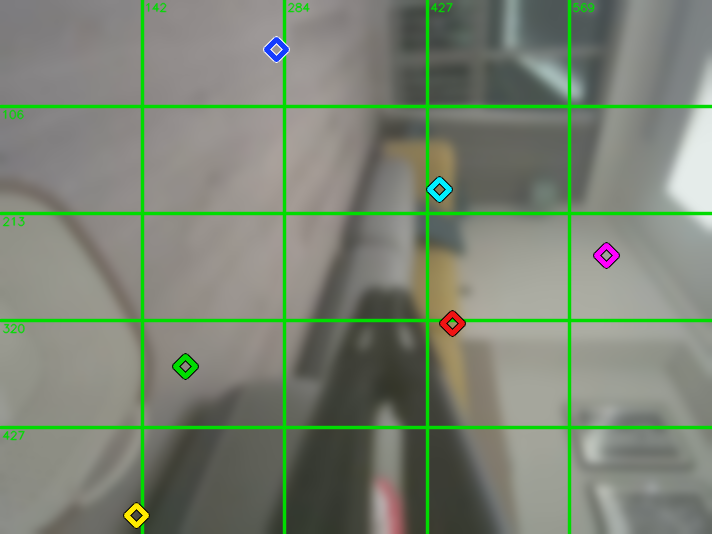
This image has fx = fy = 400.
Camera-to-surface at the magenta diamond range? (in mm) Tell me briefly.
Maybe 3478 mm.

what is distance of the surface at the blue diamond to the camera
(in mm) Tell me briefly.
About 1296 mm from the camera.

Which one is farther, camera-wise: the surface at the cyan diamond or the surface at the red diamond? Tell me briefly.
It's the surface at the cyan diamond.

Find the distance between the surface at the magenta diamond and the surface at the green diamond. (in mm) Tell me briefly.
It's about 3769 mm.

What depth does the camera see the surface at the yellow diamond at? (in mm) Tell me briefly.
709 mm, roughly.

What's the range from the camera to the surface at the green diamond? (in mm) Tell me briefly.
It's 853 mm away.

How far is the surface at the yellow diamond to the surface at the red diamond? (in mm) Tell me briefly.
It's about 2025 mm.

